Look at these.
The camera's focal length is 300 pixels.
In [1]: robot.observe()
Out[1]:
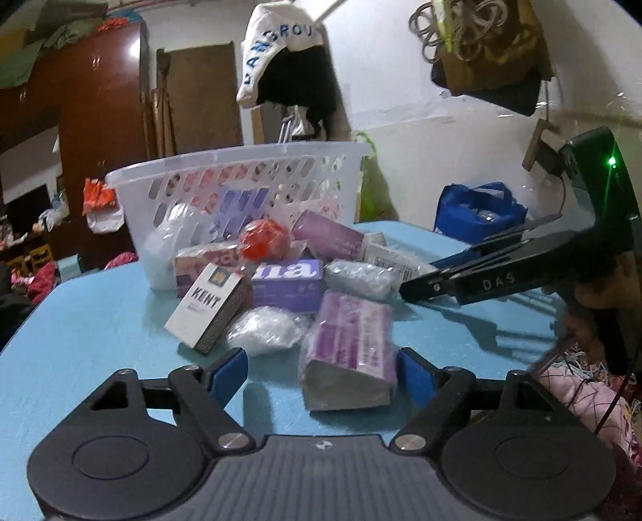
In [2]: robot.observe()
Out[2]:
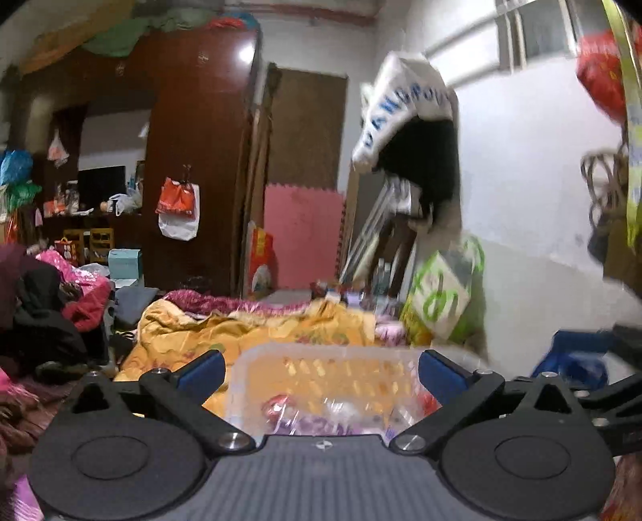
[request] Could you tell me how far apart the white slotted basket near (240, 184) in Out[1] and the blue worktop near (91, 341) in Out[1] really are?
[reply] Roughly 197 mm.
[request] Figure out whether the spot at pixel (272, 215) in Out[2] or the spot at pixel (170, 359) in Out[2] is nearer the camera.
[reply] The spot at pixel (170, 359) in Out[2].
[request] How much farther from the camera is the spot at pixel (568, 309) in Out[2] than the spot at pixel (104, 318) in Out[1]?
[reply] 389 mm.
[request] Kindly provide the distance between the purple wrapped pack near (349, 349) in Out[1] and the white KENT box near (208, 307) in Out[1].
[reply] Roughly 99 mm.
